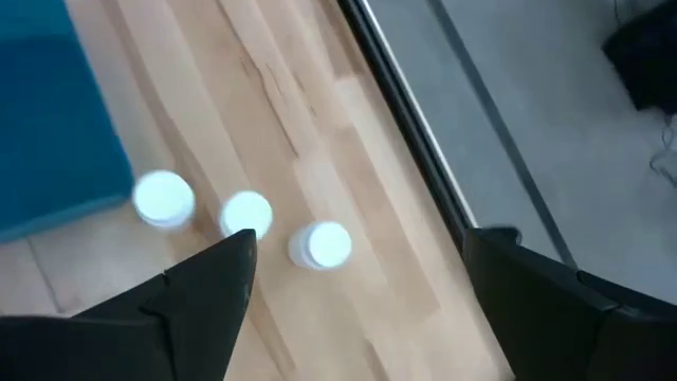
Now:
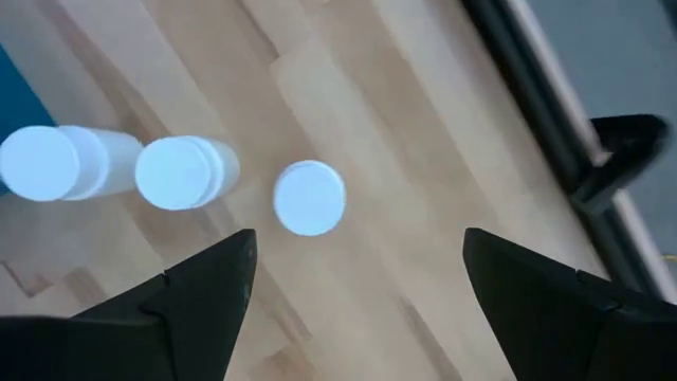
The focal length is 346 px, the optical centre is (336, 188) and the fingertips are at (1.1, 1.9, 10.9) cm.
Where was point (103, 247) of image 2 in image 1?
[140, 275]
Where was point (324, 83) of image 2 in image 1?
[325, 178]
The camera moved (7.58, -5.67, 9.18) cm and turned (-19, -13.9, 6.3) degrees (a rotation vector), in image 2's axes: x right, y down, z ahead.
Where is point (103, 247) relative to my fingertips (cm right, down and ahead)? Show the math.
In image 1: (140, 275)
Lens distortion: small
With the camera's turn undone = (140, 275) rotated by (19, 13.9, -6.3) degrees = (247, 170)
Shift in x = 247 − 103 = 144 px
Pixels from centre = 247 − 336 = -89 px
Depth = (focal length × move right − pixels from centre × move ahead) / shift = (346 × 7.58 − (-89) × 9.18) / 144 = (2622.68 − (-817.02)) / 144 = 3439.7 / 144 = 23.9 cm
Right of the camera ≈ -16.3 cm
Down from the camera ≈ 4.1 cm
From the fingertips = (right, down, depth) − fingertips = (-16.3, 4.1, 23.9) − (1.1, 1.9, 10.9) = (-17.4, 2.2, 13.0) cm
If I closed now, would that point be between the fingertips? no
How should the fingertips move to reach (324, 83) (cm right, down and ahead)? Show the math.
In image 1: (325, 178)
Lens distortion: small
With the camera's turn undone = (325, 178) rotated by (19, 13.9, -6.3) degrees = (405, 52)
Shift in x = 405 − 324 = 81 px
Pixels from centre = 405 − 336 = 69 px
Depth = (focal length × move right − pixels from centre × move ahead) / shift = (346 × 7.58 − 69 × 9.18) / 81 = (2622.68 − 633.42) / 81 = 1989.26 / 81 = 24.6 cm
Right of the camera = (x − centre x) × depth / focal length = (324 − 336) × 24.6 / 346 = -0.9 cm
Down from the camera = (y − centre y) × depth / focal length = (83 − 188) × 24.6 / 346 = -7.5 cm
From the fingertips = (right, down, depth) − fingertips = (-0.9, -7.5, 24.6) − (1.1, 1.9, 10.9) = (-2.0, -9.4, 13.7) cm
If I closed now, would that point be between the fingertips? no
